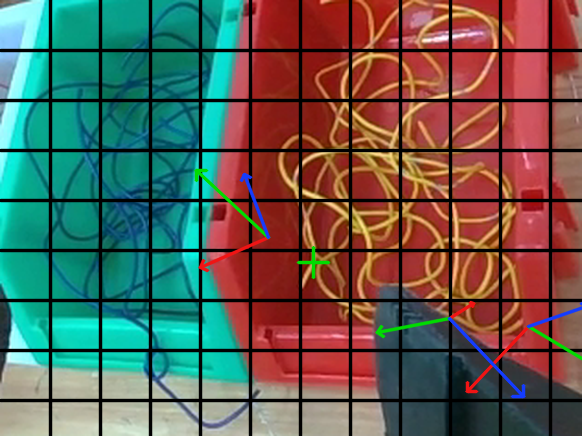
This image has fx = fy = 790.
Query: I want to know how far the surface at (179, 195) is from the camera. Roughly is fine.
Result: Approximately 405 millimetres.
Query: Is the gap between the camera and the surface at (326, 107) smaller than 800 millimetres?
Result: yes
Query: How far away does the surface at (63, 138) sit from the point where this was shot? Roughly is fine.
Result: Somewhere near 388 millimetres.
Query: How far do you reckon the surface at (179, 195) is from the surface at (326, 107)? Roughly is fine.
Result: Close to 94 millimetres.
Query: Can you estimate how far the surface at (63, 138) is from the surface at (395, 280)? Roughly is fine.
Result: My estimate is 177 millimetres.
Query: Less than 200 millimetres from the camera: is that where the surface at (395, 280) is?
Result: no
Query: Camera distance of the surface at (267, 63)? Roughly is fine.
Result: The depth is 326 millimetres.
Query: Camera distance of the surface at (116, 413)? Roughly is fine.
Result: Approximately 390 millimetres.
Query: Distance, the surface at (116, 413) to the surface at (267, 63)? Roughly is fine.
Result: Somewhere around 189 millimetres.
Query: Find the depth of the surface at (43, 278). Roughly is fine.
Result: The camera is 372 millimetres from the surface at (43, 278).
